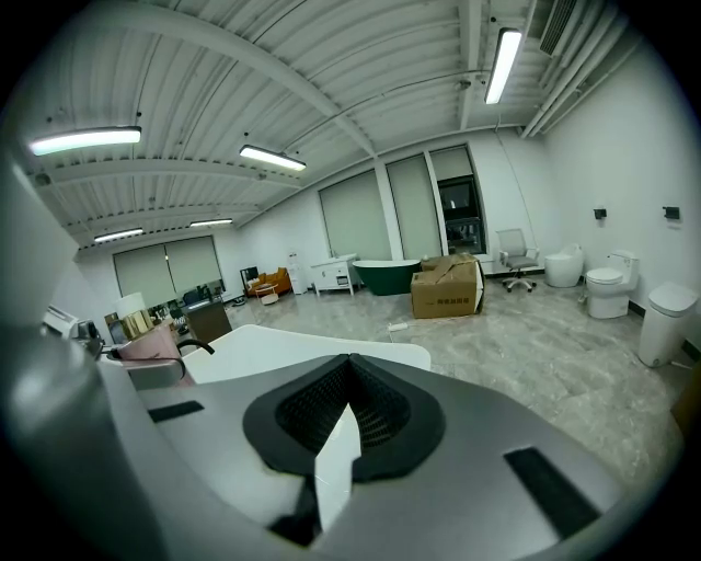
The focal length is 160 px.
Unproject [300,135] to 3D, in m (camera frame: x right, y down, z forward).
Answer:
(-0.793, -2.180, 2.014)

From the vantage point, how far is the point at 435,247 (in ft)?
10.02

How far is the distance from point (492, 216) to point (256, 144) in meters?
4.09

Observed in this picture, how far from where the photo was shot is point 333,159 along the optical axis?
2984mm

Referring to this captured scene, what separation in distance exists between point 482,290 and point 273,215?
5.41m

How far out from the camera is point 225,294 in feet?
16.80

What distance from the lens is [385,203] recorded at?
3176 millimetres

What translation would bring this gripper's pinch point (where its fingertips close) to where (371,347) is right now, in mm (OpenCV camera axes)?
(97, 274, 628)

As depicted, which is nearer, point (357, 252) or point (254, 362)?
point (254, 362)

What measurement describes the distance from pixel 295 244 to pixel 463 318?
4334 millimetres

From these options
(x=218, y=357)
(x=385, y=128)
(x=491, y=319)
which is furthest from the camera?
(x=385, y=128)

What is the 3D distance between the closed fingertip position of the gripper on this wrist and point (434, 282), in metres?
1.90

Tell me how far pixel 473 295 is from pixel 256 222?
6196 millimetres

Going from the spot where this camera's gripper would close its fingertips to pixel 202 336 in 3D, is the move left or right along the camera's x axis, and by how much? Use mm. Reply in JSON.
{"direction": "left", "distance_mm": 1820}

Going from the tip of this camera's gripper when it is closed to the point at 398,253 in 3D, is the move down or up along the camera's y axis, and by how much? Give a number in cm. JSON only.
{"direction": "up", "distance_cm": 55.1}

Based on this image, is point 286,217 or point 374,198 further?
point 286,217

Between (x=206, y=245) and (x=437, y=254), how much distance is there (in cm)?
716.7

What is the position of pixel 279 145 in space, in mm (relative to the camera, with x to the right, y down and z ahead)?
(-1162, -2122, 2110)

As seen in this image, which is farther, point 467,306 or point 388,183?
point 388,183

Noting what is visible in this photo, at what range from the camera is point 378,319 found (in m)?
2.20

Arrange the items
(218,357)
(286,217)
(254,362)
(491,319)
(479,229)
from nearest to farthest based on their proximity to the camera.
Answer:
(218,357)
(254,362)
(491,319)
(479,229)
(286,217)

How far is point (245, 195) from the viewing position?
3646 millimetres

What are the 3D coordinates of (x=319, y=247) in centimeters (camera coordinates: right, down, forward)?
(-86.1, -79.4, 420.5)

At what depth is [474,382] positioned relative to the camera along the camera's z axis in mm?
882

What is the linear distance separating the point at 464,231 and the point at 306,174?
3649mm

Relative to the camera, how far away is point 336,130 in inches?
82.91

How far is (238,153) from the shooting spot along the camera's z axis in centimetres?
195.0
